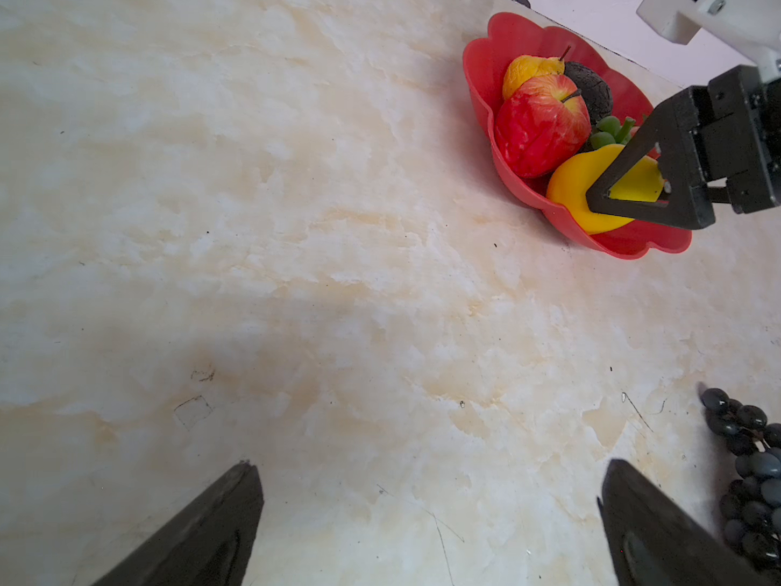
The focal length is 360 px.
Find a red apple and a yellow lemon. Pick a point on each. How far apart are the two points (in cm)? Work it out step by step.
Red apple: pixel (541, 131), depth ≈ 27.9 cm
Yellow lemon: pixel (577, 174), depth ≈ 27.0 cm
Difference in the image plane ≈ 4.1 cm
Depth difference = 27.9 − 27.0 = 0.9 cm
Total distance = √(difference in the image plane² + depth difference²) = √(4.1² + 0.9²) = 4.2 cm
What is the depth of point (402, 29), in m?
0.343
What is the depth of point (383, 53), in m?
0.319
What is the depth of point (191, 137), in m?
0.218
